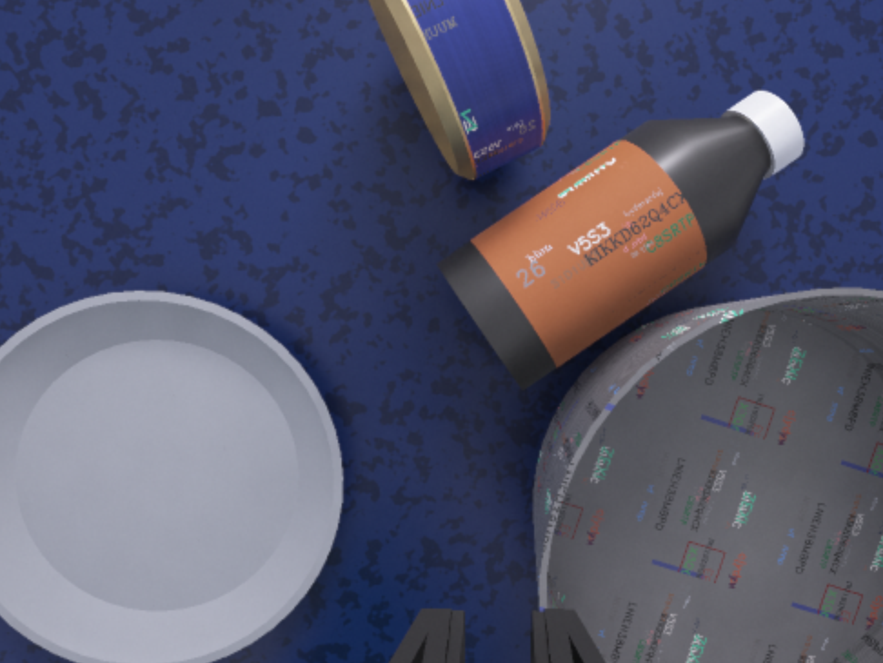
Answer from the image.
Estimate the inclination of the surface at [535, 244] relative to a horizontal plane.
Around 31°
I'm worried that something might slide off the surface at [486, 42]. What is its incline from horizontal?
Around 20°
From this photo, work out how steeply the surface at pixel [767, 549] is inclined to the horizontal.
Around 0°
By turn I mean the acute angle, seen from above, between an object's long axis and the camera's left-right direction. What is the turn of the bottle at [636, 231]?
Around 34°
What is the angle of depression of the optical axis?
Around 86°
